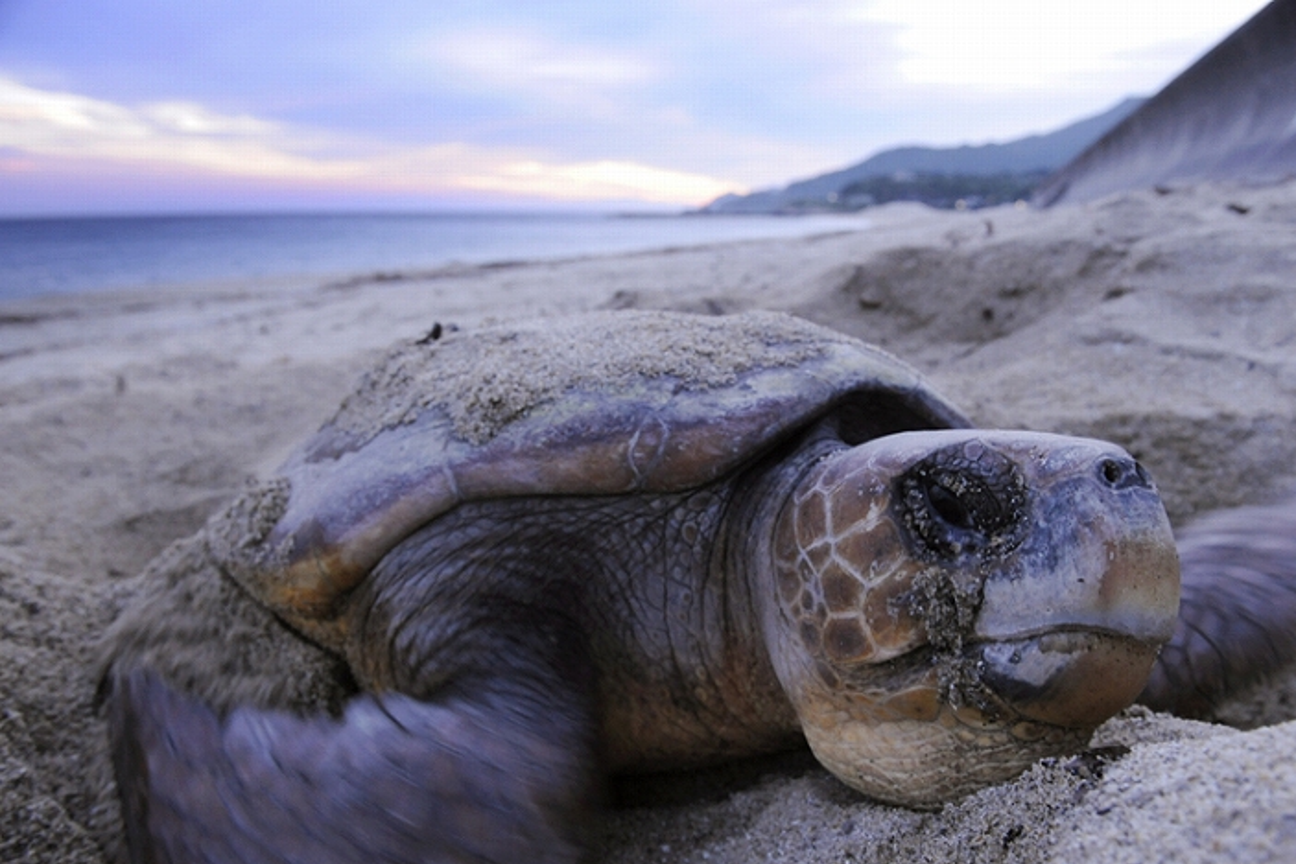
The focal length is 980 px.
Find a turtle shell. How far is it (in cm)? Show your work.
Pixel: (544, 433)
Opposite edges: (218, 522), (909, 367)
Span in the image = √((909 - 218)² + (522 - 367)²) = 708 px
Physical span ≈ 58.0 cm
Distance from the camera = focal length · physical span / span in the image = 980 · 58.0 / 708 = 80.3 cm
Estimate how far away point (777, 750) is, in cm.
81.8
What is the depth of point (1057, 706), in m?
0.590
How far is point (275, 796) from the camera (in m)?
0.593
